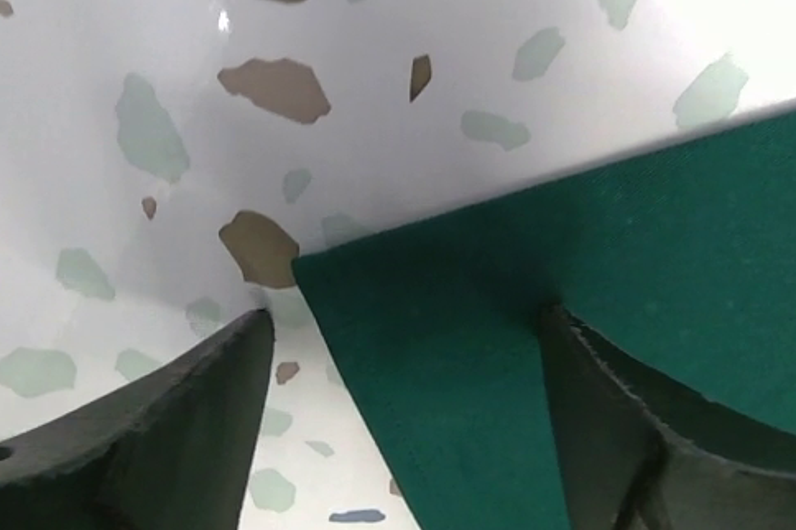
How far is the green cloth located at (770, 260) from the end of the gripper fingers?

3 inches

